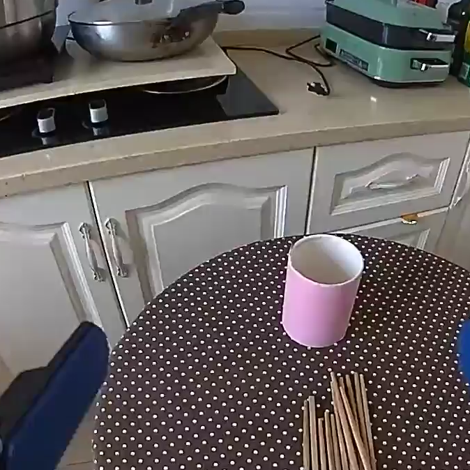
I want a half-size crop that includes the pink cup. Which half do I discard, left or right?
left
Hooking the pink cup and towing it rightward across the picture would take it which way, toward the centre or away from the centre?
away from the centre
